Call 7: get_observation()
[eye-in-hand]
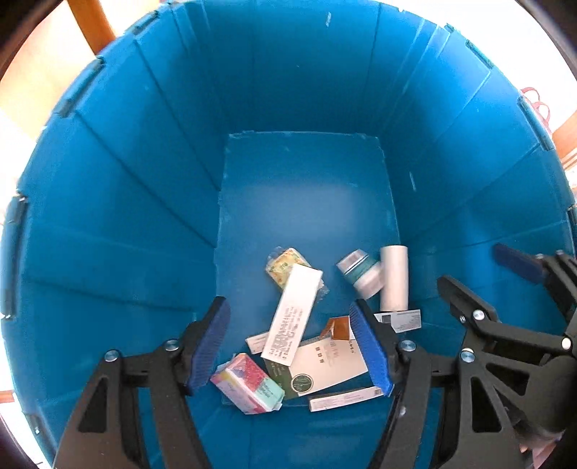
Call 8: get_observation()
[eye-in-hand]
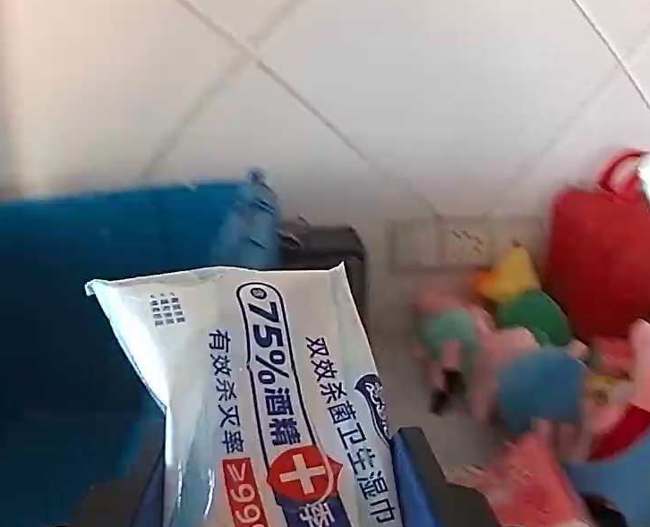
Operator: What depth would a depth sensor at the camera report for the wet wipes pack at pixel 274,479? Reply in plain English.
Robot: The wet wipes pack at pixel 274,479 is at a depth of 9 centimetres.
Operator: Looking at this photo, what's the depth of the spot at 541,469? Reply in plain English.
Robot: The estimated depth of the spot at 541,469 from the camera is 44 centimetres.
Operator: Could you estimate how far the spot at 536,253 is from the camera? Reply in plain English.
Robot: The distance between the lens and the spot at 536,253 is 87 centimetres.
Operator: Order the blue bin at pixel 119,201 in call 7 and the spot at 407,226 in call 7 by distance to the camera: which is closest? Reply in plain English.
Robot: Between the blue bin at pixel 119,201 in call 7 and the spot at 407,226 in call 7, the one closer to the camera is the blue bin at pixel 119,201 in call 7.
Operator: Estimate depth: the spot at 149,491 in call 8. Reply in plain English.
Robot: From the lens, the spot at 149,491 in call 8 is about 8 centimetres away.
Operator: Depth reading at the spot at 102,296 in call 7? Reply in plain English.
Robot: The depth of the spot at 102,296 in call 7 is 11 centimetres.
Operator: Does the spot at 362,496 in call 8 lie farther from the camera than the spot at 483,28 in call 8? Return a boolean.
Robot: False
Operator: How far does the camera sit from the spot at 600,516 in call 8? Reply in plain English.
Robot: The spot at 600,516 in call 8 lies at roughly 43 centimetres from the camera.
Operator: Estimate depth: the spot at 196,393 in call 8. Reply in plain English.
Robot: The camera is separated from the spot at 196,393 in call 8 by 10 centimetres.
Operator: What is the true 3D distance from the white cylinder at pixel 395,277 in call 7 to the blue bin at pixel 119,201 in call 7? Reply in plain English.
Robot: The actual distance between the white cylinder at pixel 395,277 in call 7 and the blue bin at pixel 119,201 in call 7 is close to 35 centimetres.
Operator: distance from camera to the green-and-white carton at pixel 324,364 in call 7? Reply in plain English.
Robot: The depth at the green-and-white carton at pixel 324,364 in call 7 is 28 centimetres.
